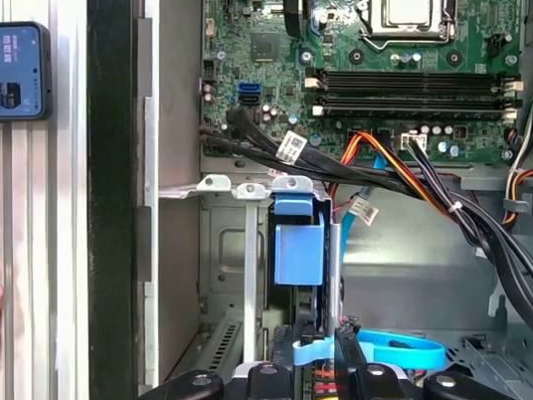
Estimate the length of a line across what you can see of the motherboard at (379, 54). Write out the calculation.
Real size ≈ 24.6 cm
Edges: (203, 54), (519, 54)
Apparent size = 519 - 203 = 316 px
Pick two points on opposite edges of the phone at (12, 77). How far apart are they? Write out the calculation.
Real size ≈ 8.0 cm
Edges: (12, 22), (12, 120)
Apparent size = 120 - 22 = 98 px
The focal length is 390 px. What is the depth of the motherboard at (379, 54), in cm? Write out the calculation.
Depth = focal length * real size / apparent size = 390 * 24.6 / 316 = 30.4 cm
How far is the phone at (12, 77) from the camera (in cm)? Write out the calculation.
Depth = focal length * real size / apparent size = 390 * 8.0 / 98 = 31.8 cm
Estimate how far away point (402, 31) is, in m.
0.299
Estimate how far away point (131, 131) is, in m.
0.155
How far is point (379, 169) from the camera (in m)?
0.261
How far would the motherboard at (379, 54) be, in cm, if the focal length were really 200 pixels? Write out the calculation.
Depth = focal length * real size / apparent size = 200 * 24.6 / 316 = 15.6 cm
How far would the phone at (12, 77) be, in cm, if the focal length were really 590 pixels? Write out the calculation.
Depth = focal length * real size / apparent size = 590 * 8.0 / 98 = 48.2 cm
